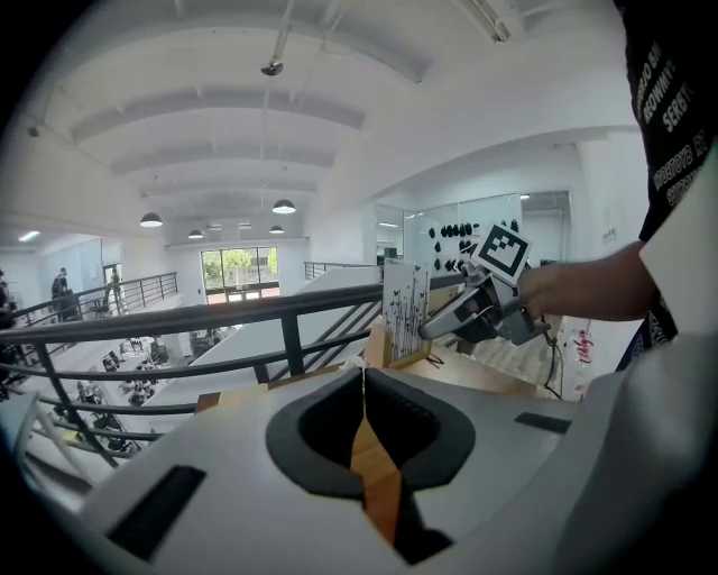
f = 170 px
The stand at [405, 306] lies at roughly 8.7 inches from the camera.
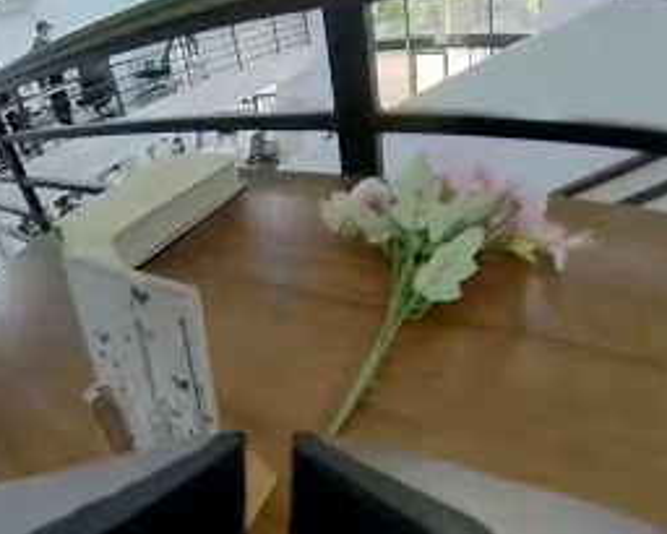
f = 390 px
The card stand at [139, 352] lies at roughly 6.5 inches from the camera.
